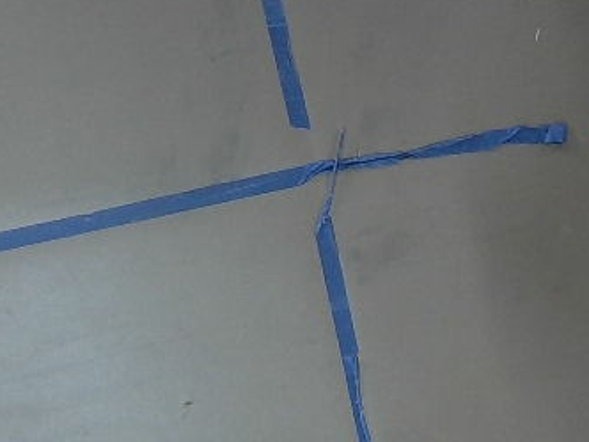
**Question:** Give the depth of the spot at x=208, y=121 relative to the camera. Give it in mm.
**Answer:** The camera is 428 mm from the spot at x=208, y=121.

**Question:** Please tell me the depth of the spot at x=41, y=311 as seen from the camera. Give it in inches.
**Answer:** I'd say 17.4 in.

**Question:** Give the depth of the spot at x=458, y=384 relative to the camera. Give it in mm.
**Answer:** Approximately 439 mm.

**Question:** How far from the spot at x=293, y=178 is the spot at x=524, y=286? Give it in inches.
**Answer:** It's about 5.3 in.

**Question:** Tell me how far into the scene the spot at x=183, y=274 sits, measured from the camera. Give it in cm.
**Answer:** Roughly 43.7 cm from the viewpoint.

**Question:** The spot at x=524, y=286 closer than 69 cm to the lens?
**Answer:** Yes.

